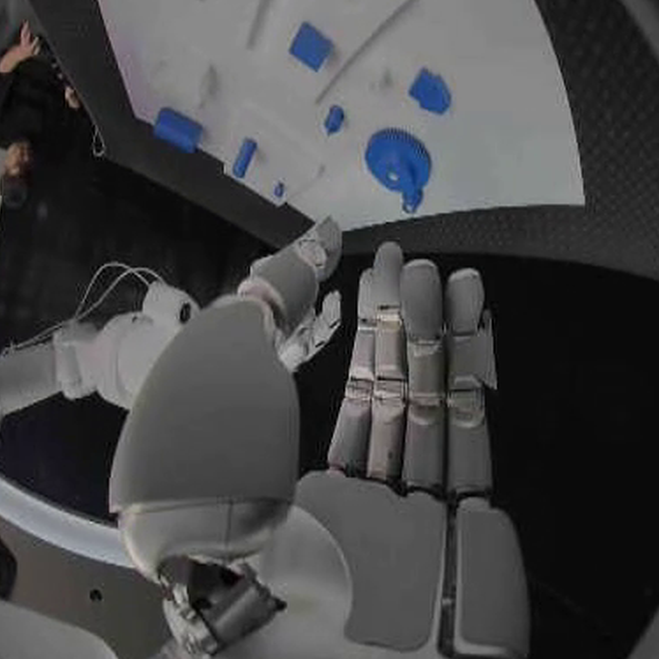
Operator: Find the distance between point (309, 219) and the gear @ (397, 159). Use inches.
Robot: roughly 10.6 inches
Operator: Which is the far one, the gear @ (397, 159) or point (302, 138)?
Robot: point (302, 138)
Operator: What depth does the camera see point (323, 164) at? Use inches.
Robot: roughly 9.7 inches
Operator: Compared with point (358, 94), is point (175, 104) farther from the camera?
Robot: yes
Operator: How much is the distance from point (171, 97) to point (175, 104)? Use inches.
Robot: roughly 0.5 inches
